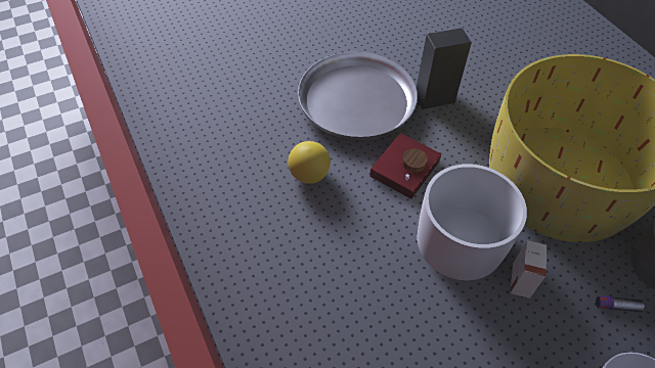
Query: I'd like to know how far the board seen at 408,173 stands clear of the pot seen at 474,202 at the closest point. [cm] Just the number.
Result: 3
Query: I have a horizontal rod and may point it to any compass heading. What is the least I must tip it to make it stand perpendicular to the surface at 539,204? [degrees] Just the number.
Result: 5
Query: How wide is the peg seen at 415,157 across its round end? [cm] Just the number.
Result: 3
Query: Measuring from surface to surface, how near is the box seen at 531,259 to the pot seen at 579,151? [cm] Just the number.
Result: 4
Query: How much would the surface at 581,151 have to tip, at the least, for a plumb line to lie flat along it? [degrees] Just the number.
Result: 90
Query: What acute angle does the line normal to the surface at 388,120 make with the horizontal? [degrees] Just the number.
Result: 90
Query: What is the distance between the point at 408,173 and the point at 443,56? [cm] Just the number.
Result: 17
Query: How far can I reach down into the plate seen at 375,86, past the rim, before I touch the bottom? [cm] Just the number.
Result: 2
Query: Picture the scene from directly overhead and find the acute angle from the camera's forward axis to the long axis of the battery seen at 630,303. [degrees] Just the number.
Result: 85
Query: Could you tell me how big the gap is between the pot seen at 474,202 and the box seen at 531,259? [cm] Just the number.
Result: 1
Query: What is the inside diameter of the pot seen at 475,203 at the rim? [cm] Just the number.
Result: 11
